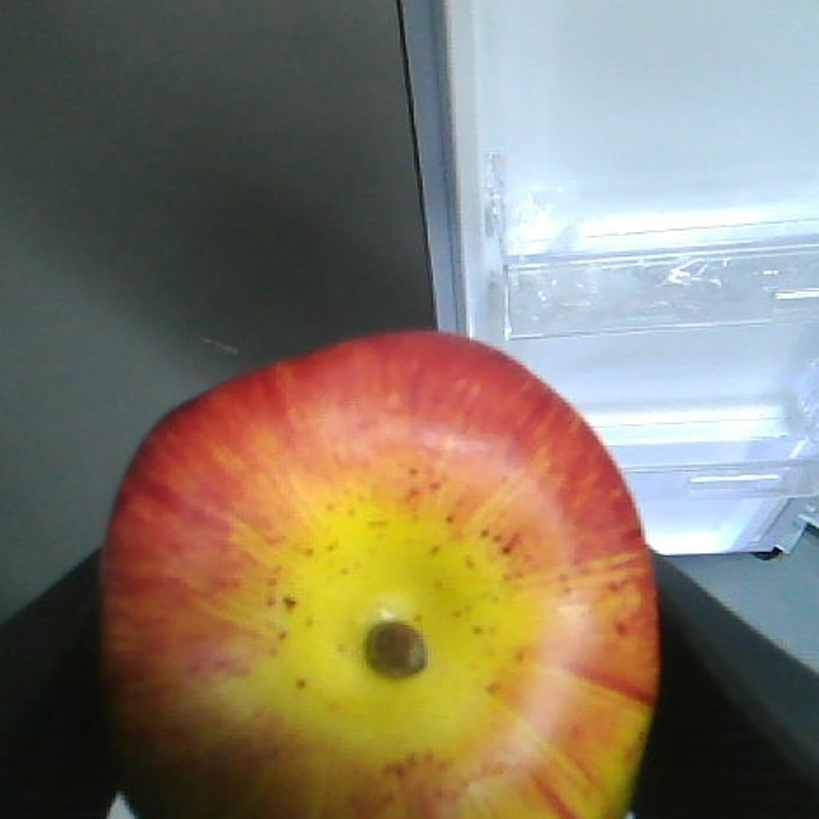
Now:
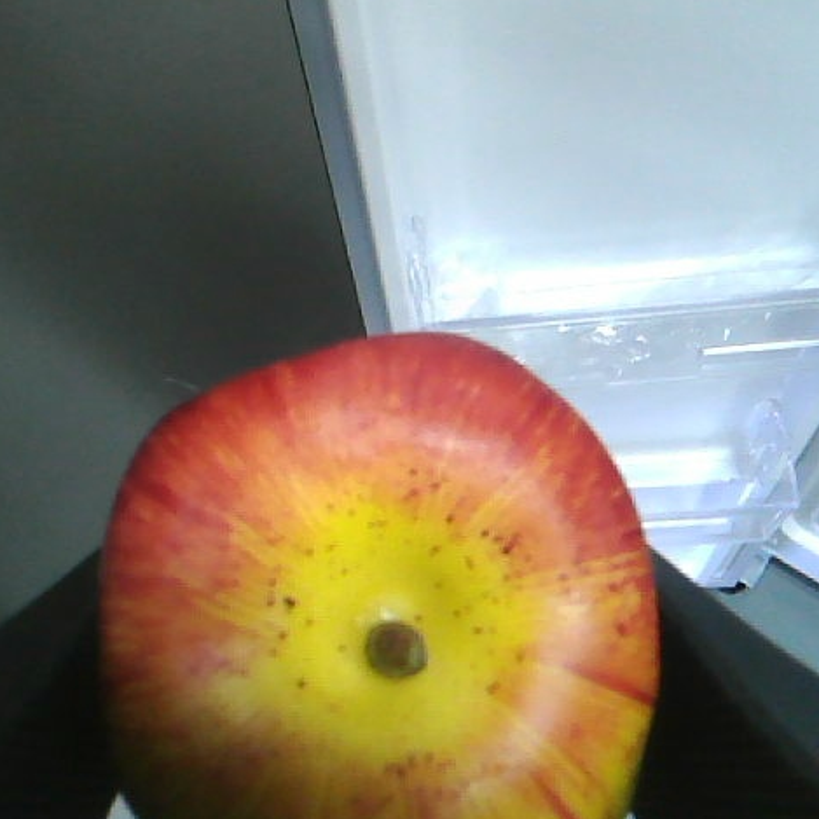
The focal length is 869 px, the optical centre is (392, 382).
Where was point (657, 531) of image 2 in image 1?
[704, 486]
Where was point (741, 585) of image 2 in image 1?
[777, 551]
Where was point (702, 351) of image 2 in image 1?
[775, 295]
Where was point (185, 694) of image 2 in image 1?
on the gripper
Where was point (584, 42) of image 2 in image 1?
out of view
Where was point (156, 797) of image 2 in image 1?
on the gripper
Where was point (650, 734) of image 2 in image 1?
on the gripper
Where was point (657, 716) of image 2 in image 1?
on the gripper
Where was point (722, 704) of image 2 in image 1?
on the gripper
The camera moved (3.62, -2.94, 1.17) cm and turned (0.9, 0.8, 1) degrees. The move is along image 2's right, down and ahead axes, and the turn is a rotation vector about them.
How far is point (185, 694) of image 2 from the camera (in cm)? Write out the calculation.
Match in image 1: it moves with the camera, so can't triangulate
Estimated depth ≈ 7.9 cm
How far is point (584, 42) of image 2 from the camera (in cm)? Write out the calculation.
Match in image 1: out of view, so can't triangulate
Estimated depth ≈ 39.2 cm
